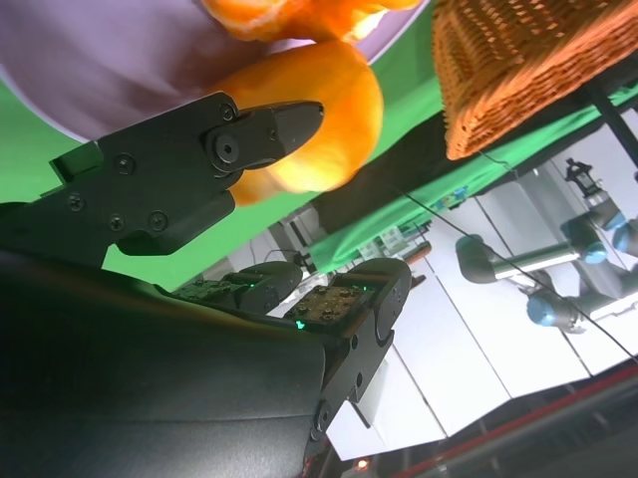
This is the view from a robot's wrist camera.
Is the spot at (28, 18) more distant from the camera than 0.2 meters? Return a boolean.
False
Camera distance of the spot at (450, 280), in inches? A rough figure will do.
Roughly 73 inches
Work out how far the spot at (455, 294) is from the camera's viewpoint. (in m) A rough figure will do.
Roughly 1.86 meters
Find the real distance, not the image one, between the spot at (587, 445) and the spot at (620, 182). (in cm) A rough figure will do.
Roughly 240 centimeters
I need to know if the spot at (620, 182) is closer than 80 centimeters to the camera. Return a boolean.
False
